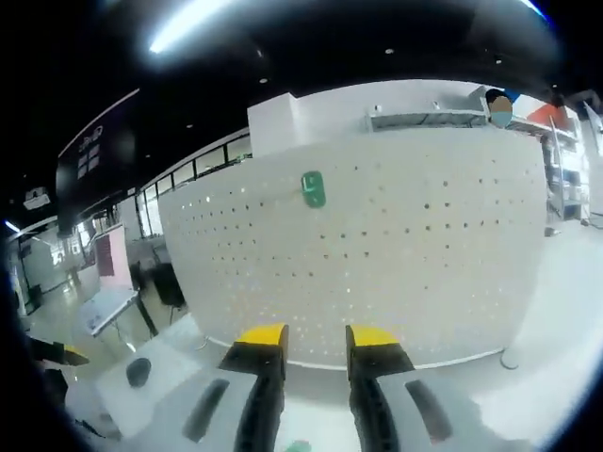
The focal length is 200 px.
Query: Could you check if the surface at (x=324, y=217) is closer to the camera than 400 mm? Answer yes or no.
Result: yes
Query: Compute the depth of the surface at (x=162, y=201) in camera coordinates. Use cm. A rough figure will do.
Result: around 33 cm
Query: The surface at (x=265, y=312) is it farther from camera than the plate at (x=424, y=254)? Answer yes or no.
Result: yes
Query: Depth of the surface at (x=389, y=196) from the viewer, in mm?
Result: around 210 mm
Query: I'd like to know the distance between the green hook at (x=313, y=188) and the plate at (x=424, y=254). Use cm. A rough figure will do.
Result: around 16 cm
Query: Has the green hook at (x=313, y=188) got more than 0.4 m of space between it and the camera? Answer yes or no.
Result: no
